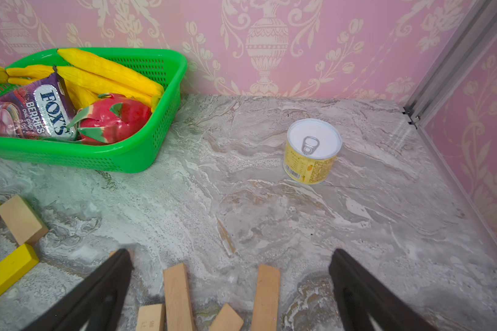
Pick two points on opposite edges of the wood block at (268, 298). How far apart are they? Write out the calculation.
Real size ≈ 2.5 cm
Edge pixels: (255, 297), (278, 300)
Size in the image = sqrt((278 - 255)^2 + (300 - 297)^2) = 23 px
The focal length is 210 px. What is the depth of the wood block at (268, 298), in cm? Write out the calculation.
Distance = focal length * real size / size in the image = 210 * 2.5 / 23 = 22.8 cm
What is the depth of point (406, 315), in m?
0.06
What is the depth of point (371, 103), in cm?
43.3
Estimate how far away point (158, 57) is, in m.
0.43
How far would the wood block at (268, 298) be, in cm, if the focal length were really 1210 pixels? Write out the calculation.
Distance = focal length * real size / size in the image = 1210 * 2.5 / 23 = 131.5 cm
